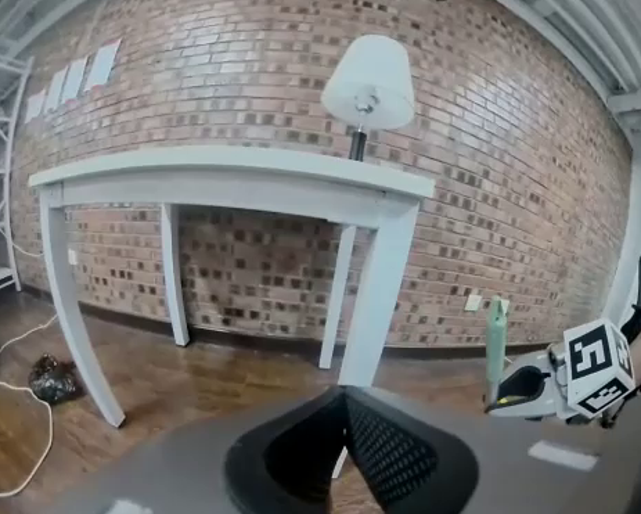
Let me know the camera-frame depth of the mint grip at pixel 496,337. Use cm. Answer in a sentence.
The depth is 14.5 centimeters.
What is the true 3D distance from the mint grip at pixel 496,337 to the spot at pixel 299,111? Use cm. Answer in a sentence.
It's about 95.8 centimeters.
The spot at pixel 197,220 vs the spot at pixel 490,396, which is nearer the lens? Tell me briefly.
Going with the spot at pixel 490,396.
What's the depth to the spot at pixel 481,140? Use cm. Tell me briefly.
79.5 centimeters.
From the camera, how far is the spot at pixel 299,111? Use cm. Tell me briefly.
Roughly 78.4 centimeters from the viewpoint.
